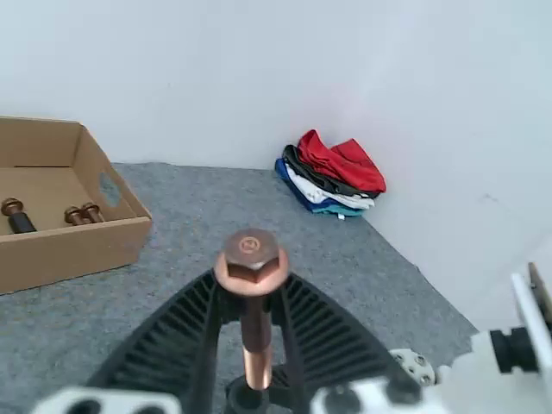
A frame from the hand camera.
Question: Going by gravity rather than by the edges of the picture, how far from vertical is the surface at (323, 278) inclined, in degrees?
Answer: 90

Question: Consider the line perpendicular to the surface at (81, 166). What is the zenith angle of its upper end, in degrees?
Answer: 87

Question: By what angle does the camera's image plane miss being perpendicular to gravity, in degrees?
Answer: 62

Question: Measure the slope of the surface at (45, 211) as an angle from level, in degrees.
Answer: 1

